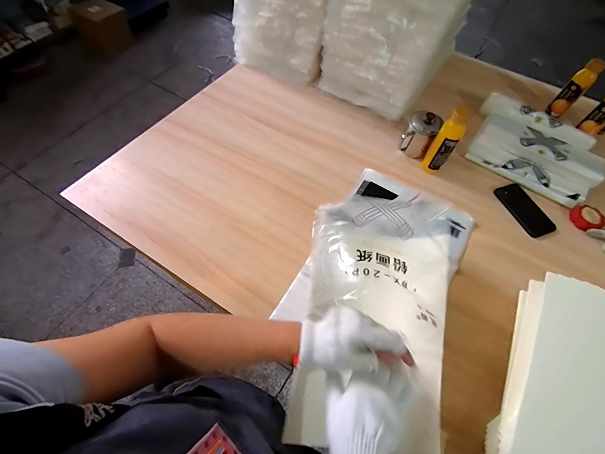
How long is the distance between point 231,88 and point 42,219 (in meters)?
1.377

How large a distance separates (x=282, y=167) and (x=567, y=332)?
0.667 m

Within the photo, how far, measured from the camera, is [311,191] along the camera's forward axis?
0.736 meters

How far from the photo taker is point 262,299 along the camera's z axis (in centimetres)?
60.0

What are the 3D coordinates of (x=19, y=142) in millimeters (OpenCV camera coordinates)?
(-1688, -502, 1760)

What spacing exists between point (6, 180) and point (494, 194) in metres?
2.305

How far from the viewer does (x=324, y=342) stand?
1.176ft

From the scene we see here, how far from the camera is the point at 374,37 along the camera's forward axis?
703 millimetres

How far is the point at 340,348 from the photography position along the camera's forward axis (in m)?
0.350

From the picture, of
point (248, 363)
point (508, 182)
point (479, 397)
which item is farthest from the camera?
point (508, 182)

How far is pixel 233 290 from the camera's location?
0.611 meters

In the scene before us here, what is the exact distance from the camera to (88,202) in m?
0.686

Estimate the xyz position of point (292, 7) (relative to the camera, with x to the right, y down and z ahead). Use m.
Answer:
(-0.026, -0.557, 0.749)

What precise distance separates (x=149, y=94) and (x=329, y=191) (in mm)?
2070

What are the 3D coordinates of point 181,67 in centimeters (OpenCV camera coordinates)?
(-89.2, -117.0, 216.4)

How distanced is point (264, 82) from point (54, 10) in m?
2.044

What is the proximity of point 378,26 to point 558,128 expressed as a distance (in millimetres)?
563

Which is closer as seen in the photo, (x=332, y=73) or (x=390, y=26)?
(x=390, y=26)

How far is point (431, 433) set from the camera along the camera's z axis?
0.391 m

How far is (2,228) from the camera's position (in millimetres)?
1509

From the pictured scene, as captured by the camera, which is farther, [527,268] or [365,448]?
[527,268]

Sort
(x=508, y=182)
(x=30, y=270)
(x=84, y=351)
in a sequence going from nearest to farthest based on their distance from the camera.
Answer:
(x=84, y=351) → (x=508, y=182) → (x=30, y=270)
